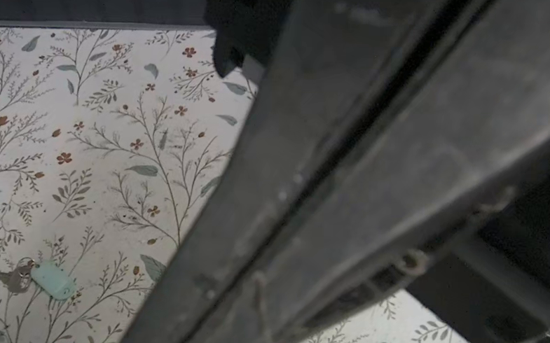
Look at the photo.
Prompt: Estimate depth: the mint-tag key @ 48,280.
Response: 38.5 cm

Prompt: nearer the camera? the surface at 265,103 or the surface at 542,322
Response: The surface at 265,103

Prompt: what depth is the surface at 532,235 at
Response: 10.5 cm

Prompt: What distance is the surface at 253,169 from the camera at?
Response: 6.3 cm

